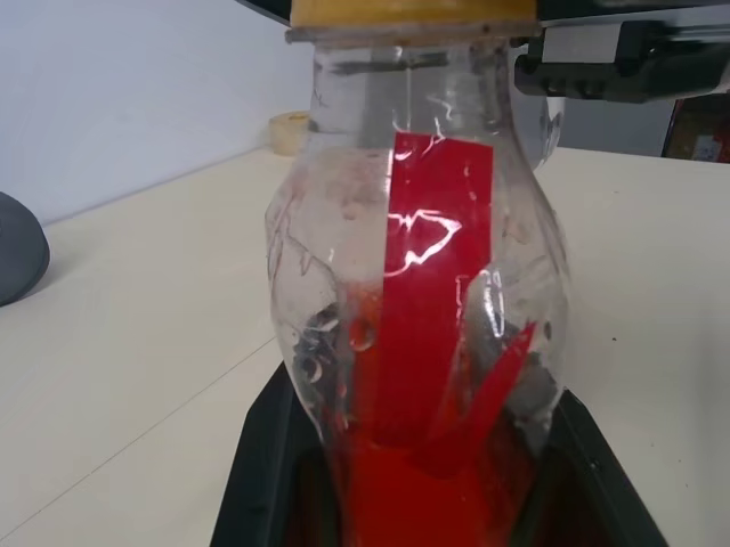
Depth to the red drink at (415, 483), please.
6.0 centimetres.
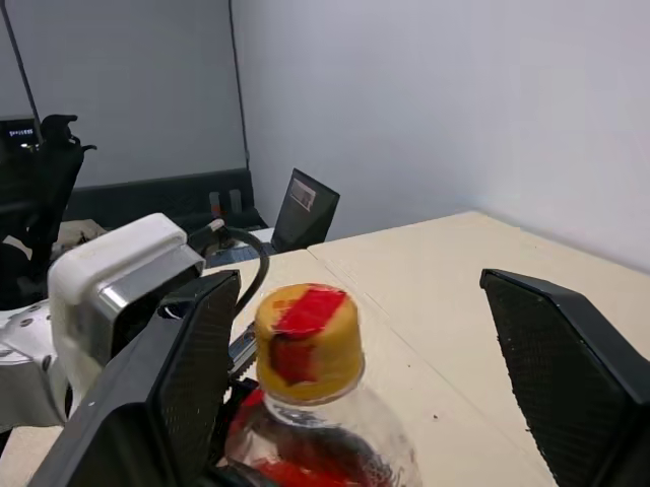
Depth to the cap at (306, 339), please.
9.3 centimetres.
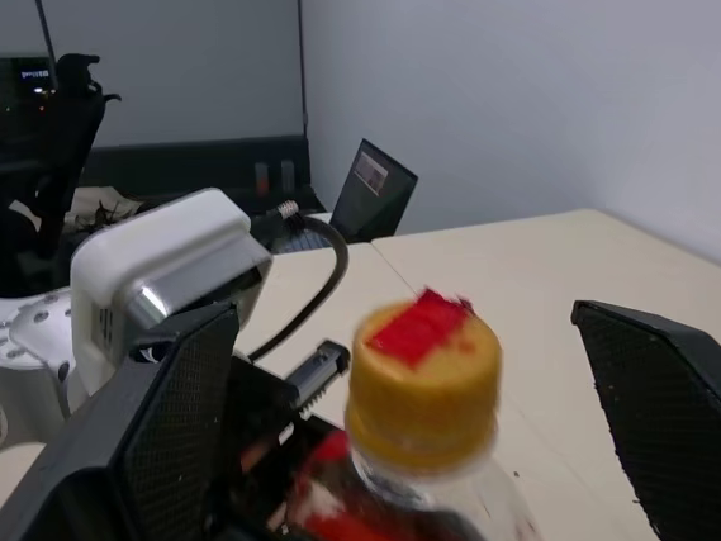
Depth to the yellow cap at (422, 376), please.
8.8 centimetres.
